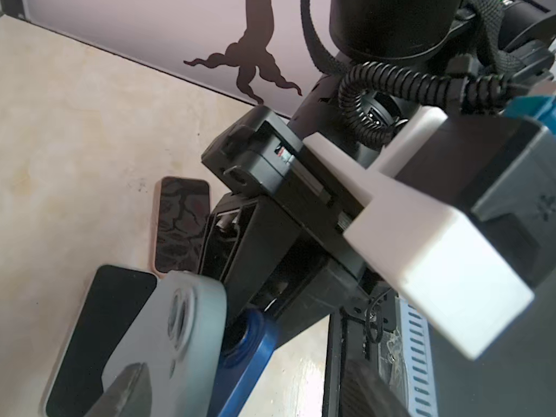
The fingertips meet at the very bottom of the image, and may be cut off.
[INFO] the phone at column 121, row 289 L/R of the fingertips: left
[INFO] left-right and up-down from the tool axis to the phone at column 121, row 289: left: 134 millimeters, down: 200 millimeters
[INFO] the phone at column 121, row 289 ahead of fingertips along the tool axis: 250 millimeters
